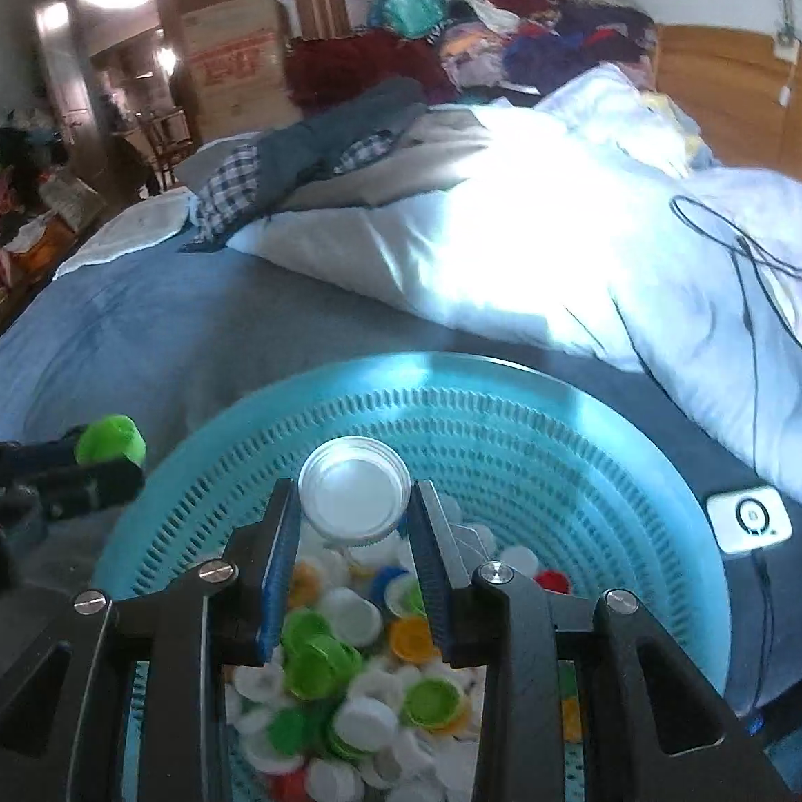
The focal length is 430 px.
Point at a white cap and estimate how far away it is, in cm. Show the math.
Location: (354, 482)
Opposite edges: (344, 437), (367, 543)
Span in the image = sqrt((367 - 344)^2 + (543 - 437)^2) = 108 px
Real span: about 3.1 cm
Depth = focal length * real span / span in the image = 430 * 3.1 / 108 = 12.3 cm
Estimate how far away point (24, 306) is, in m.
1.276
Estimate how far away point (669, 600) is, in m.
0.192
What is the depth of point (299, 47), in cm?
134.8
